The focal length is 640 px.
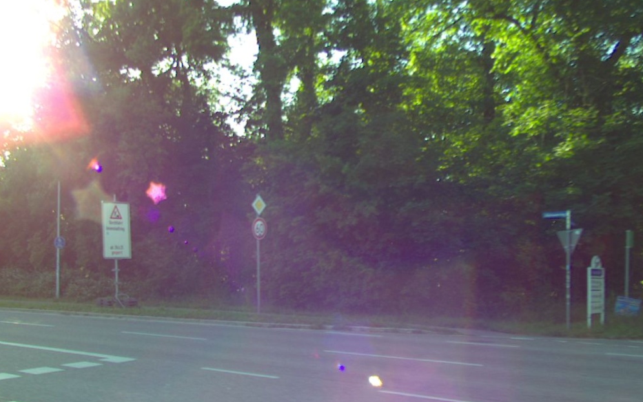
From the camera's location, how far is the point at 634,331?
18.2 m

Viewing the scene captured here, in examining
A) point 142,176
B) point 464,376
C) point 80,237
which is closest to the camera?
point 464,376

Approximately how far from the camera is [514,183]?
22.3 m

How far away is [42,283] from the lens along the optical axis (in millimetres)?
31767

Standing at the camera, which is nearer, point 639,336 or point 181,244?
point 639,336

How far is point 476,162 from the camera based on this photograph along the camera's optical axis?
909 inches

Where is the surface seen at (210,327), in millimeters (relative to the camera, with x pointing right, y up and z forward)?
(-3112, -3443, 17601)

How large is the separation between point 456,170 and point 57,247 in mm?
19625

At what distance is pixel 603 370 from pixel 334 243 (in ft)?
41.2

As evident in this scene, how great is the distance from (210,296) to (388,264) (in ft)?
31.4

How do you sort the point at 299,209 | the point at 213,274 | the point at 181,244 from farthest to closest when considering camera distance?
the point at 213,274, the point at 181,244, the point at 299,209

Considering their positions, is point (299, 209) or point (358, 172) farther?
point (299, 209)

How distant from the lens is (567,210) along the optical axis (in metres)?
21.5

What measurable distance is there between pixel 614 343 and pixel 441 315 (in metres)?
6.36

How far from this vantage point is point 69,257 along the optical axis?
35.4 metres

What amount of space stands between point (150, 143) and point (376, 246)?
10.9 m

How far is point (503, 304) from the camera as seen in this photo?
2146cm

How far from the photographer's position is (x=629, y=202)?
845 inches

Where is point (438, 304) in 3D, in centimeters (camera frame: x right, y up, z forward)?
(373, -330, 2163)

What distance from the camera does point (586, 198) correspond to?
2205 centimetres

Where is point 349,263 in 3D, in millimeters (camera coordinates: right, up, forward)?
(899, -2031, 21896)

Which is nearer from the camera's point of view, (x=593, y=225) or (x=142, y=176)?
(x=593, y=225)

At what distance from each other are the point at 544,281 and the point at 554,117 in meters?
7.26
